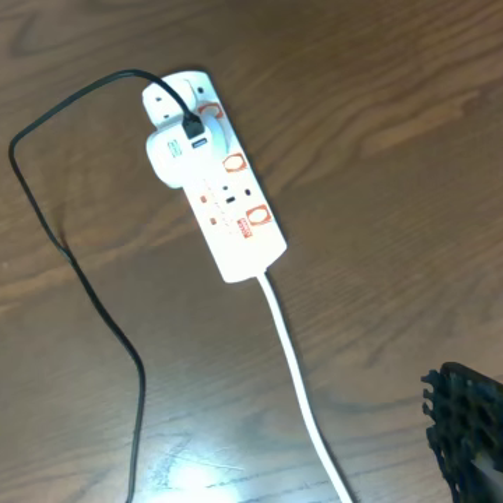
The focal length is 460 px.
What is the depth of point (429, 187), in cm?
41.7
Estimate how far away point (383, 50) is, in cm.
43.3
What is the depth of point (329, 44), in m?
0.441
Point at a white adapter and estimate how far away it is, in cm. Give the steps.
Position in the image: (201, 165)
Edges: (168, 95), (255, 275)
Apparent size = sqrt((255 - 168)**2 + (275 - 95)**2) = 200 px
True size ~ 18.6 cm
Depth = focal length * true size / apparent size = 460 * 18.6 / 200 = 42.8 cm
